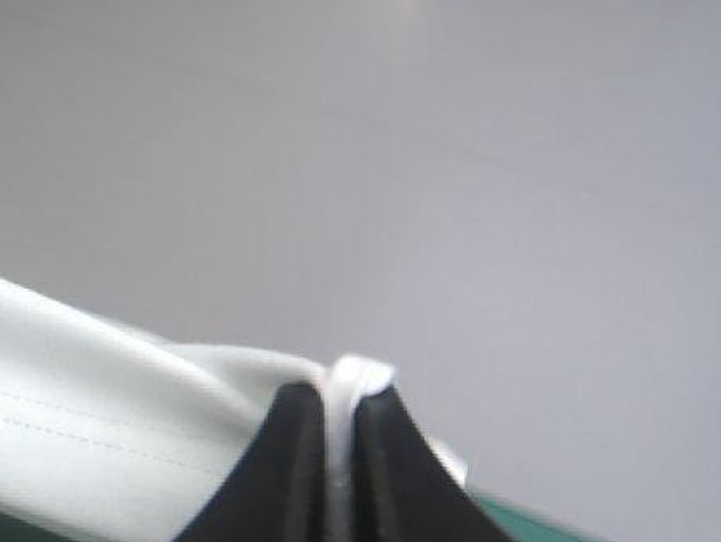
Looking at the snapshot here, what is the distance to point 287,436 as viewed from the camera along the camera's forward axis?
10.0cm

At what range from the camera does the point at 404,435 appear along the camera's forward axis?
3.99 inches

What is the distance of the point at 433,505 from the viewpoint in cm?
8.6

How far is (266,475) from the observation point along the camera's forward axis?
91 mm

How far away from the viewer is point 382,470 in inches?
3.64
